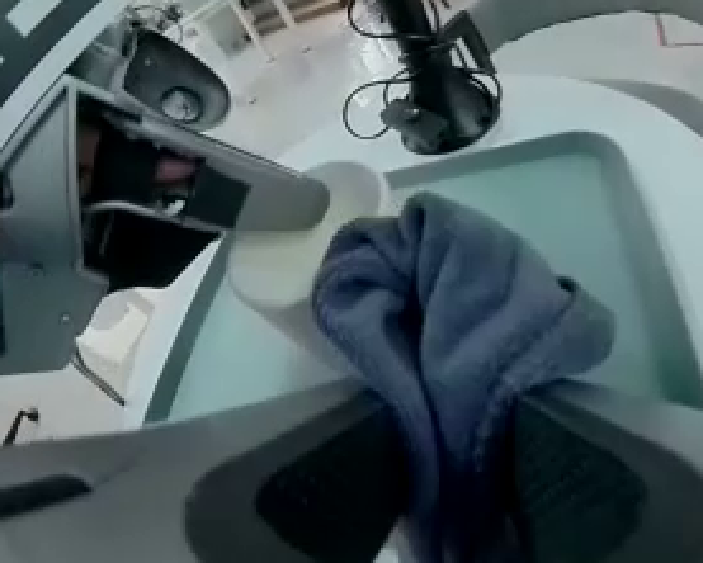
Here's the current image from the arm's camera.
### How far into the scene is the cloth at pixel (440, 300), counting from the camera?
Maybe 0.100 m.

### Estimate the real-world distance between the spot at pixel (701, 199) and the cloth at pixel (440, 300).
Looks like 0.187 m.

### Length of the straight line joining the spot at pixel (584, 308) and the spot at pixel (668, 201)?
It's about 0.146 m.

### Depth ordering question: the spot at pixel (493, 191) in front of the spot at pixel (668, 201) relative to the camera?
No.

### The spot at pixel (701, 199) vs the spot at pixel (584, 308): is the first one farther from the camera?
Yes.

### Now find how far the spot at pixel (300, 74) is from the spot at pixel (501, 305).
Approximately 2.820 m.

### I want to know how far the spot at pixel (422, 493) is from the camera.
The camera is 0.110 m from the spot at pixel (422, 493).

